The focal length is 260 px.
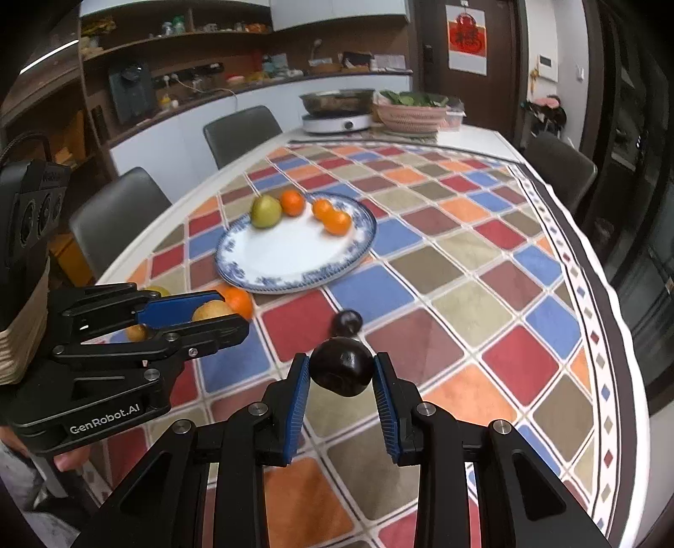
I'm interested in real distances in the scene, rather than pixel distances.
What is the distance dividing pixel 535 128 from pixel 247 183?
6.920 feet

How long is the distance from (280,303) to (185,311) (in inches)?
4.94

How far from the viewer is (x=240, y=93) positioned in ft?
3.593

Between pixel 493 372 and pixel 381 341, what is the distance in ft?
0.345

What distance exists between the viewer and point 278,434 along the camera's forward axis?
69mm

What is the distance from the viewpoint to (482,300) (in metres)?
0.242

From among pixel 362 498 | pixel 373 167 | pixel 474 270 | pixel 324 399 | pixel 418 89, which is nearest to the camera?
pixel 362 498

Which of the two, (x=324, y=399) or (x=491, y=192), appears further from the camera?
(x=491, y=192)

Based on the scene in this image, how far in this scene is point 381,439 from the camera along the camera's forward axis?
0.543ft

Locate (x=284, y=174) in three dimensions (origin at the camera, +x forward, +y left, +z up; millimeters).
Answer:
(519, 122, 254)

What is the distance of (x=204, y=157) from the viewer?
104.0 centimetres

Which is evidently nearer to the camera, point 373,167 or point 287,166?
point 373,167

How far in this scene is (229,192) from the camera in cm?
49.3

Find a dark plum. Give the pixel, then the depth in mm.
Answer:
[342, 368], 109 mm

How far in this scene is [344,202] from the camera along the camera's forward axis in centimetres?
37.3

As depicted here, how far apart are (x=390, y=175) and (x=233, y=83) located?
1.621 metres

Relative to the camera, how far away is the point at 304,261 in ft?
0.989

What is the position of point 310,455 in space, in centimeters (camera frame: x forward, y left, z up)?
(16.1, 2.2, -11.9)
